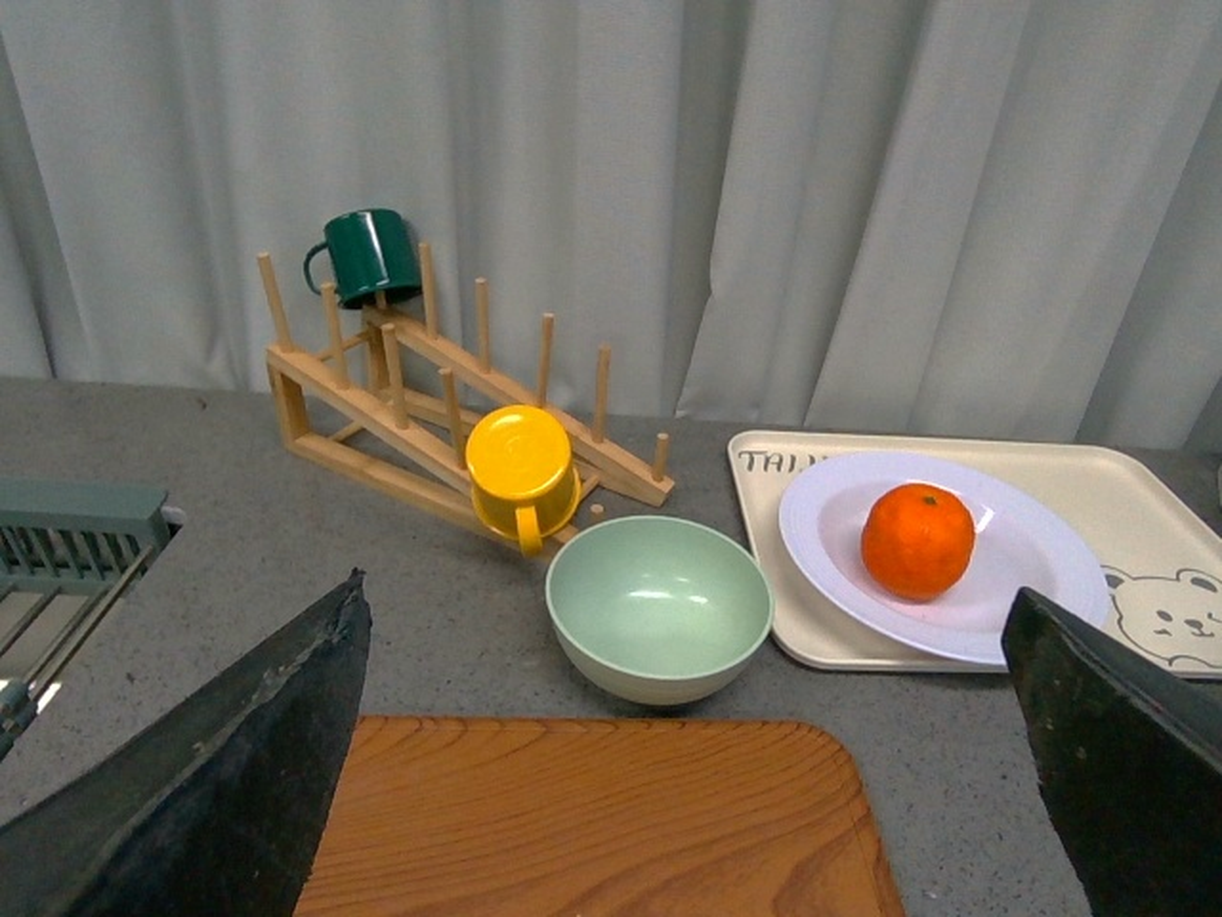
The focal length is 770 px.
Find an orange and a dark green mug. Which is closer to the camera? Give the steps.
Orange: at (919, 535), depth ≈ 50.1 cm
Dark green mug: at (367, 243), depth ≈ 63.3 cm
Comparison: 50.1 < 63.3
Closer to the camera: orange
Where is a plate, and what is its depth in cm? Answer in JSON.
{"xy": [1028, 545], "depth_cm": 59.2}
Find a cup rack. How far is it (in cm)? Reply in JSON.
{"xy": [401, 415], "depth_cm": 57.3}
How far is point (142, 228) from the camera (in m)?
0.652
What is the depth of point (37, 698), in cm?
47.0
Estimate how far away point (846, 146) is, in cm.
61.5
